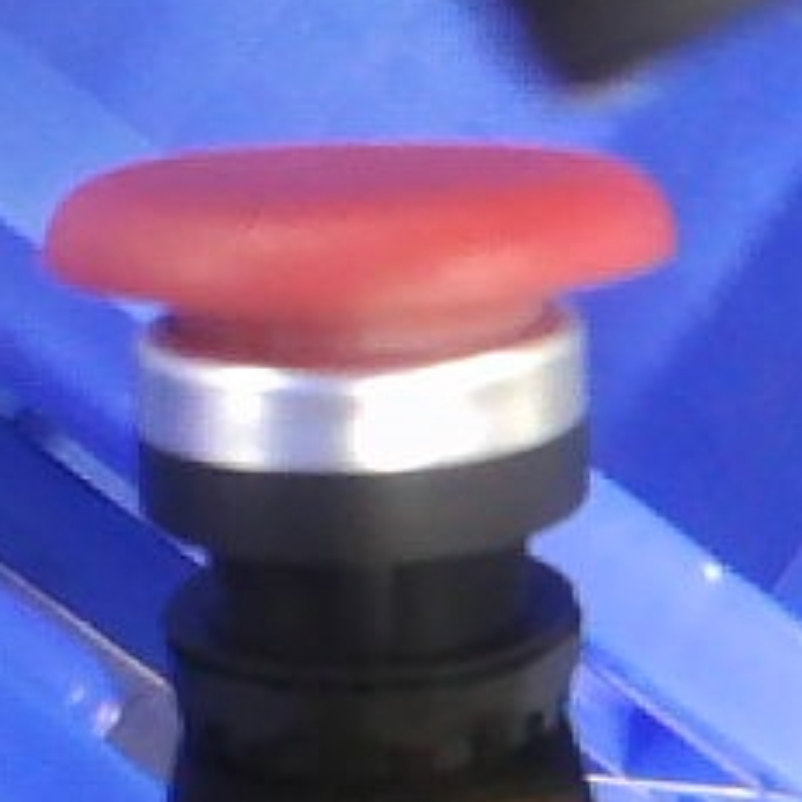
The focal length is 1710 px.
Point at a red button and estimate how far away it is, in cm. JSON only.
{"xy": [331, 255], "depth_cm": 10.0}
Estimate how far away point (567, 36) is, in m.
0.125
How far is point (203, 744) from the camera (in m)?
0.119
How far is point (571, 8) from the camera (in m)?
0.123
